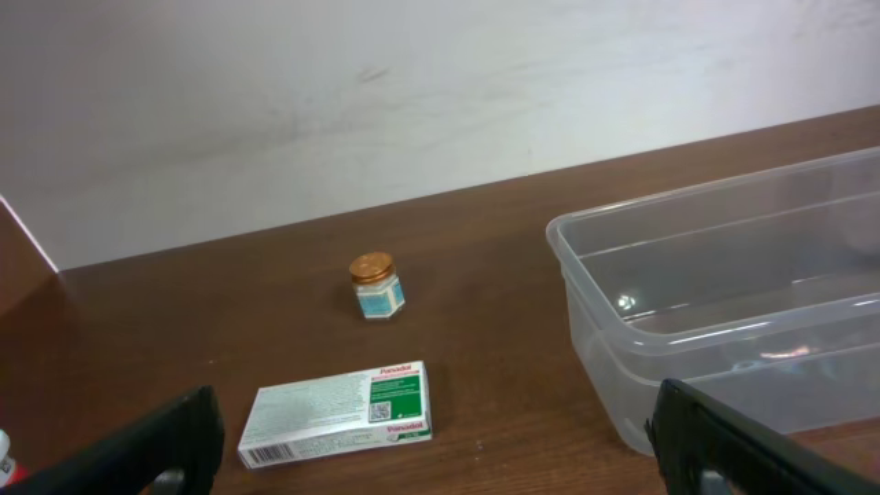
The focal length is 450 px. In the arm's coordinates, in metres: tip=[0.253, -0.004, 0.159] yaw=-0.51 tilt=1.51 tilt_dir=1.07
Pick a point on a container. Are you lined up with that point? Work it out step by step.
Container: pixel (722, 270)
Going straight down, the gripper lands: below the picture
Gap right in the picture ≈ 0.184 m
Gap up in the picture ≈ 0.206 m
Picture right, in the arm's axes = (cos(yaw), sin(yaw)) = (cos(-0.51), sin(-0.51)) = (0.873, -0.488)
Picture up, in the arm's axes = (-sin(yaw), cos(yaw)) = (0.488, 0.873)
Move = gap right * picture right + gap up * picture up = 0.184 * (0.873, -0.488) + 0.206 * (0.488, 0.873) = (0.261, 0.090) m
Goal = tip + move = (0.253, -0.004) + (0.261, 0.090) = (0.514, 0.086) m
Distance to move = sqrt(0.261^2 + 0.090^2) = 0.276 m
Lined up (within 0.02 m)? 0.276 >= 0.02, so no
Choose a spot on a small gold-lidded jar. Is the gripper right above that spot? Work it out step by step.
Small gold-lidded jar: pixel (374, 274)
Going straight down, the gripper lands: below the picture
Gap right in the picture ≈ -0.081 m
Gap up in the picture ≈ 0.262 m
Picture right, in the arm's axes = (cos(yaw), sin(yaw)) = (cos(-0.51), sin(-0.51)) = (0.873, -0.488)
Picture up, in the arm's axes = (-sin(yaw), cos(yaw)) = (0.488, 0.873)
Move = gap right * picture right + gap up * picture up = -0.081 * (0.873, -0.488) + 0.262 * (0.488, 0.873) = (0.057, 0.268) m
Goal = tip + move = (0.253, -0.004) + (0.057, 0.268) = (0.310, 0.264) m
Distance to move = sqrt(0.057^2 + 0.268^2) = 0.274 m
Lined up (within 0.02 m)? 0.274 >= 0.02, so no
